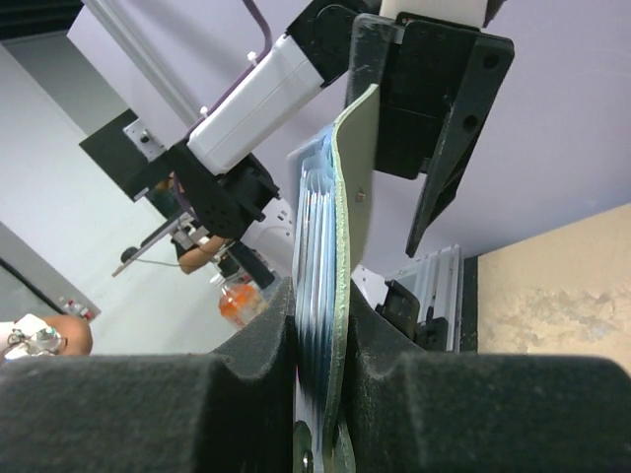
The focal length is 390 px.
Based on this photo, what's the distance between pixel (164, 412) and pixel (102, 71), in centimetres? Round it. 124 cm
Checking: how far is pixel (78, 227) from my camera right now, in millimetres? 2619 mm
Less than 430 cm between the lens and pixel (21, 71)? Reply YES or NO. YES
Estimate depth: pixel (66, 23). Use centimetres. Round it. 291 cm
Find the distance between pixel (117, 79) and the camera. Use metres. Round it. 1.01 m
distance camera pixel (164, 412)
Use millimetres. 31 mm
